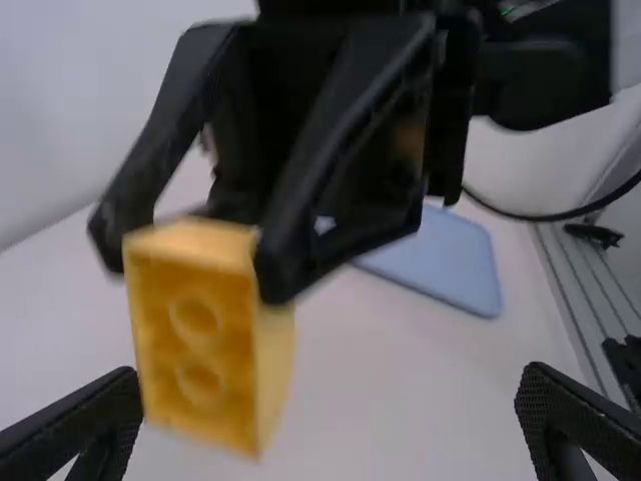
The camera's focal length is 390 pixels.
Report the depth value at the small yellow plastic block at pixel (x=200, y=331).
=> Measured from the camera, the small yellow plastic block at pixel (x=200, y=331) is 7.6 centimetres away.
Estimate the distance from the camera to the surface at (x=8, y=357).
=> The depth of the surface at (x=8, y=357) is 31.8 centimetres.
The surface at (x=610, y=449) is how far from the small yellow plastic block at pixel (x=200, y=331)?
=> Between the small yellow plastic block at pixel (x=200, y=331) and the surface at (x=610, y=449), the distance is 7.5 centimetres.
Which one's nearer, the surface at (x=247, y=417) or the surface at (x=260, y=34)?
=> When the surface at (x=247, y=417) and the surface at (x=260, y=34) are compared by distance to the camera, the closer is the surface at (x=247, y=417).
